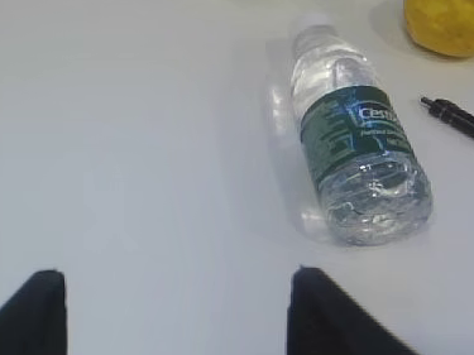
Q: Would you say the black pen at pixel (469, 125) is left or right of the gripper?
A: right
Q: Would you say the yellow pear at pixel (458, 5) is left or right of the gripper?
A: right
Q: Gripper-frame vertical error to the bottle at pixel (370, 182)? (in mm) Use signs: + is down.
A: 70
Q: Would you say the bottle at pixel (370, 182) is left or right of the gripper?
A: right
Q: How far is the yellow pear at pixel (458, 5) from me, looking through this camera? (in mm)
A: 446
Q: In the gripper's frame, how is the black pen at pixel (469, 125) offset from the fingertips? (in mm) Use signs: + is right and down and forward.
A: [206, 67, 310]
